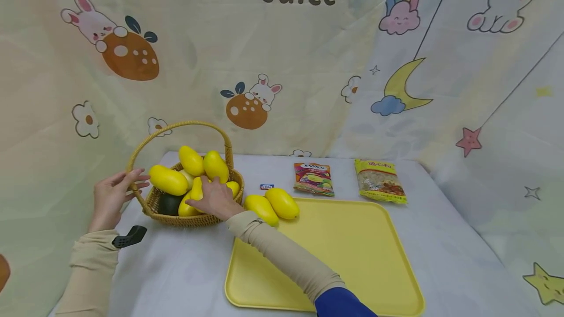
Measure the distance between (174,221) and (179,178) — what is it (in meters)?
0.12

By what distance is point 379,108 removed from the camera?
66.5 cm

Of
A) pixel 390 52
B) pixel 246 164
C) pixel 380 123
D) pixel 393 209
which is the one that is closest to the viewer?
pixel 390 52

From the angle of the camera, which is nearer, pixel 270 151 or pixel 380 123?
pixel 380 123

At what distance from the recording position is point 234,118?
2.229 feet

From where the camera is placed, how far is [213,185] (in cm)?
47.7

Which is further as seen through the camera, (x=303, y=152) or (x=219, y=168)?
(x=303, y=152)

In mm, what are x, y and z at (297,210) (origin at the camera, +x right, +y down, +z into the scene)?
(47, 163, 571)

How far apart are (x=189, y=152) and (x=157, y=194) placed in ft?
0.51

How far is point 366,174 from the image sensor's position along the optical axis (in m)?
0.70

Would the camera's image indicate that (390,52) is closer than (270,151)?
Yes

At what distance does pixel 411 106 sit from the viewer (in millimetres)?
658

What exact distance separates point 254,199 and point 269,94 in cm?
34.1

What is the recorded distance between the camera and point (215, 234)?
1.765 feet

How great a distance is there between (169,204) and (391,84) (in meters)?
0.73

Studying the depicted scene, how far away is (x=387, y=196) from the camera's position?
62.9 centimetres

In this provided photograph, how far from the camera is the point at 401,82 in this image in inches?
23.82

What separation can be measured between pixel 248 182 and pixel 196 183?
0.22 m

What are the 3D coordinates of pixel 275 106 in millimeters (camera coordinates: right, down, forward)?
(-15, -174, 629)

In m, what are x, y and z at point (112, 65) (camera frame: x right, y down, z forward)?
(-0.437, -0.268, 0.535)

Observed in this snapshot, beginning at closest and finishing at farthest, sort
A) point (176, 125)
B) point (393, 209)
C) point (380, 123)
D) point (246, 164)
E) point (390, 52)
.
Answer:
point (176, 125)
point (390, 52)
point (393, 209)
point (380, 123)
point (246, 164)

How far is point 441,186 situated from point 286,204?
555 millimetres

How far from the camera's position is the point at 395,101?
0.65 metres
